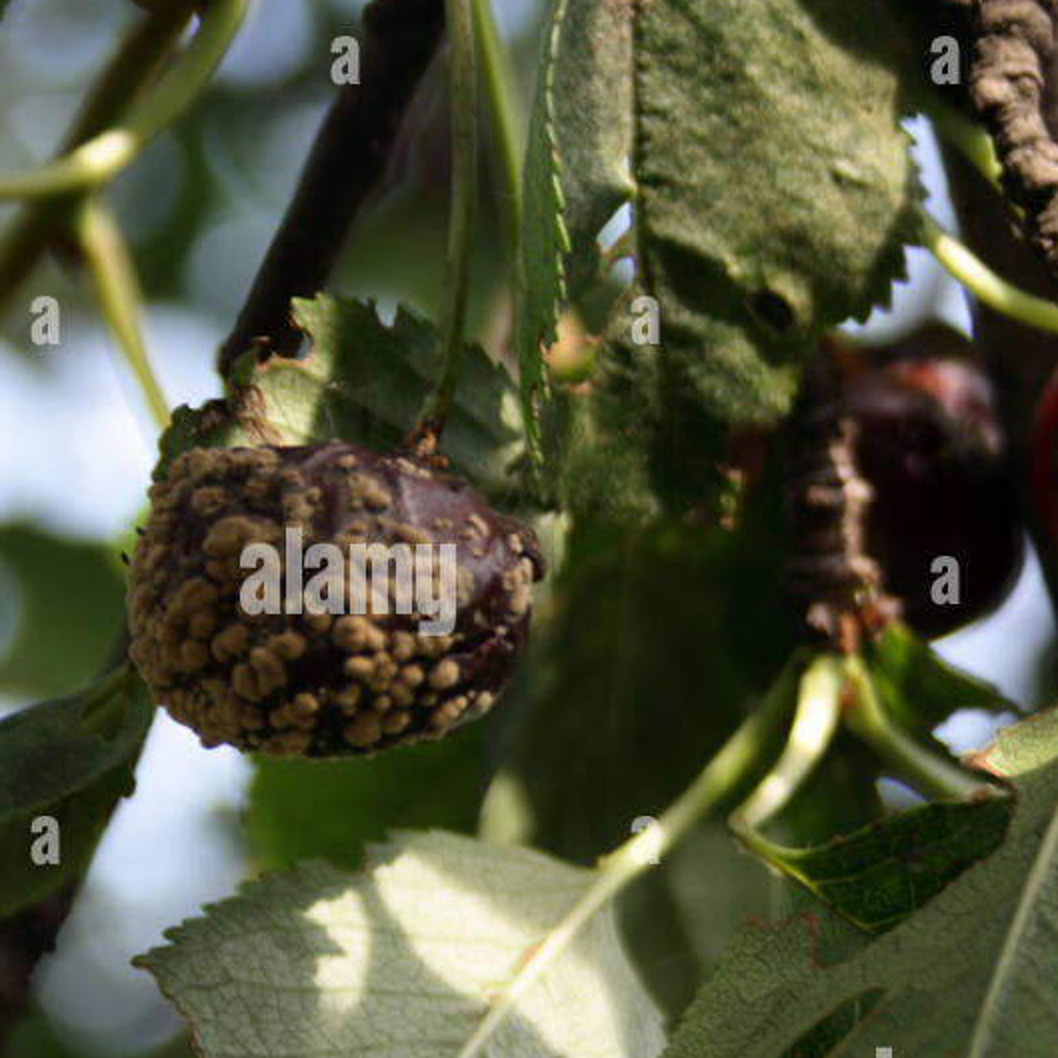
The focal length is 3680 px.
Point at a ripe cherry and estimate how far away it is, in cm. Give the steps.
Location: (935, 477)
Endpoints: (907, 341), (959, 625)
Size in pixels = √((959 − 907)² + (625 − 341)²) = 289 px
True size ≈ 1.6 cm
Depth = focal length × true size ÷ size in pixels = 3680 × 1.6 ÷ 289 = 20.4 cm
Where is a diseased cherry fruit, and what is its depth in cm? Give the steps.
Location: (323, 599)
Endpoints: (129, 589), (529, 605)
Size in pixels = √((529 − 129)² + (605 − 589)²) = 400 px
True size ≈ 1.8 cm
Depth = focal length × true size ÷ size in pixels = 3680 × 1.8 ÷ 400 = 16.6 cm
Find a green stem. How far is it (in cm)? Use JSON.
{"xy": [461, 51], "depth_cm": 17.7}
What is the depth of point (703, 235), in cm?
17.7
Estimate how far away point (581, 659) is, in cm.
21.7
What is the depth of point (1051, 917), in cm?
16.5
